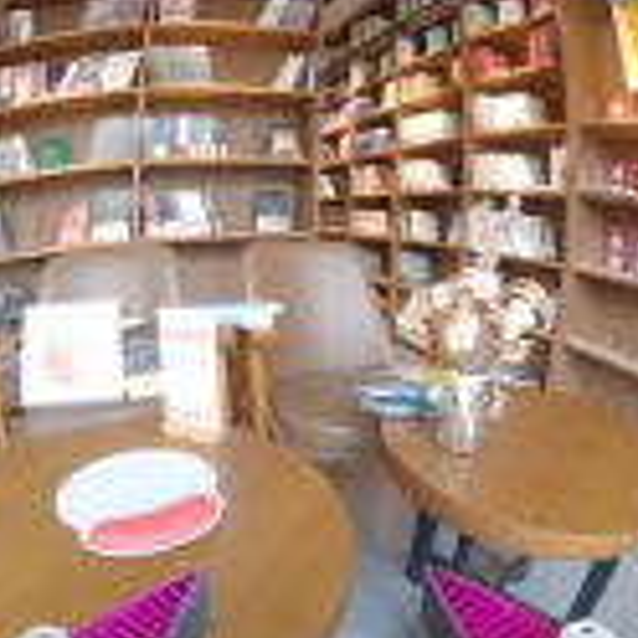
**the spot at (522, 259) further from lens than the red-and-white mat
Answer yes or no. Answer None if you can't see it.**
Yes

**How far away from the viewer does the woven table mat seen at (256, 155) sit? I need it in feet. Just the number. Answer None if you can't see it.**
None

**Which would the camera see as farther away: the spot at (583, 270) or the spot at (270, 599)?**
spot at (583, 270)

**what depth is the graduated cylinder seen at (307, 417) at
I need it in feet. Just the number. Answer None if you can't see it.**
None

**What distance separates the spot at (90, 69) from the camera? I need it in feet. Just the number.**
5.6

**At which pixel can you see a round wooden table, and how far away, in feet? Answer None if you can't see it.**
(28, 604), 1.0 feet

